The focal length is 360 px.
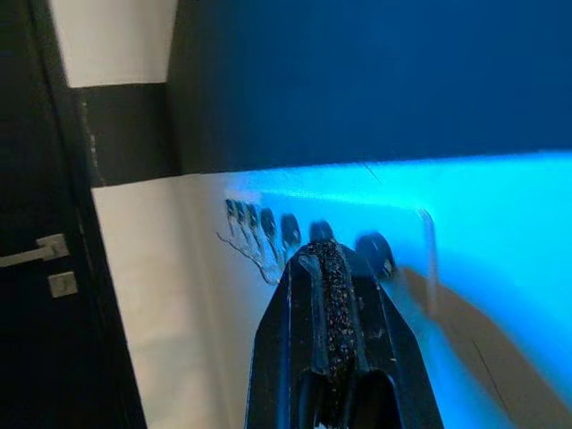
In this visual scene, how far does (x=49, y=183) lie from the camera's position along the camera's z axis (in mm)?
831

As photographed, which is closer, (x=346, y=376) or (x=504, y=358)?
(x=346, y=376)

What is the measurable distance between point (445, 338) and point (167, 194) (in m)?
0.83

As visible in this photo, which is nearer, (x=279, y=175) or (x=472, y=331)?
(x=472, y=331)

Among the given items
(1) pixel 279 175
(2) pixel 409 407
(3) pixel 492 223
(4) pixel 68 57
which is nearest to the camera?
(2) pixel 409 407

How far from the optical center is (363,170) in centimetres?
13.3

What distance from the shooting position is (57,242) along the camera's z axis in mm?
843

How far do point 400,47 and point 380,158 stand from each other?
3.4 centimetres

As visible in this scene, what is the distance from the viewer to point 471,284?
9.4 centimetres

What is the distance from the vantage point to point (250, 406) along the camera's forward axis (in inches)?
2.45

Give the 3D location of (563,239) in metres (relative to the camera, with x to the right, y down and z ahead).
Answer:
(0.057, 0.006, 0.074)

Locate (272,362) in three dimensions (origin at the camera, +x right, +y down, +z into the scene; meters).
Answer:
(-0.003, 0.029, 0.068)

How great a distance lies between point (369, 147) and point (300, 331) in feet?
0.25

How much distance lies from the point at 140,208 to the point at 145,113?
22.3 cm

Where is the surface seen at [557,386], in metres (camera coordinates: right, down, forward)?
(0.059, 0.039, 0.079)

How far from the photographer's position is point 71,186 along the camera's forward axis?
838 mm

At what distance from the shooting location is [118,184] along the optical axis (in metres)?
0.85

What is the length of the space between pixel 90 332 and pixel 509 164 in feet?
3.28

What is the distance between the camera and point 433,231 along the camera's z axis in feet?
0.34

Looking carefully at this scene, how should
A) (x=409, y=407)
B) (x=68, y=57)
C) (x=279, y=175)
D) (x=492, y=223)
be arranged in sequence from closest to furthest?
1. (x=409, y=407)
2. (x=492, y=223)
3. (x=279, y=175)
4. (x=68, y=57)

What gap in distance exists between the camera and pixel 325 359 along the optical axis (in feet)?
0.22
